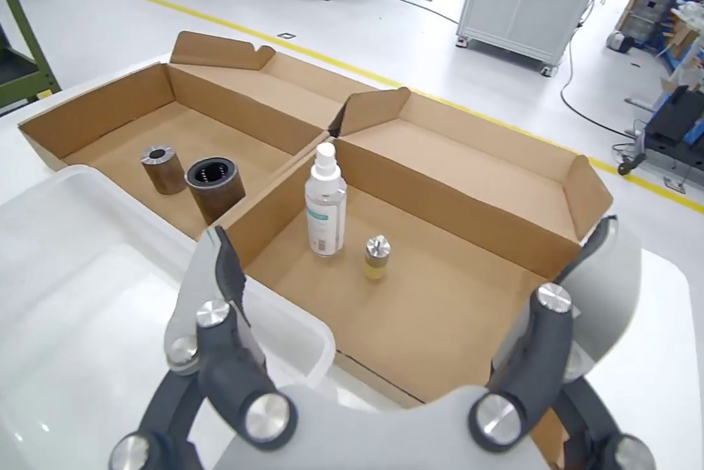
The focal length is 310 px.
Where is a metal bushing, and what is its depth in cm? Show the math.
Position in the image: (222, 189)
Opposite edges: (194, 197), (239, 175)
Span in the image = √((239 − 194)² + (197 − 175)²) = 50 px
Physical span ≈ 4.9 cm
Distance from the camera = focal length × physical span ÷ span in the image = 310 × 4.9 ÷ 50 = 30.4 cm
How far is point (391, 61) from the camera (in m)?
2.17
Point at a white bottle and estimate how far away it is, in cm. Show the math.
Position in the image: (325, 189)
Opposite edges: (305, 199), (345, 199)
Span in the image = 345 − 305 = 40 px
Physical span ≈ 3.8 cm
Distance from the camera = focal length × physical span ÷ span in the image = 310 × 3.8 ÷ 40 = 29.4 cm
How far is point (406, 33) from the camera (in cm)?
261.8
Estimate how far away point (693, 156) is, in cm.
160.4
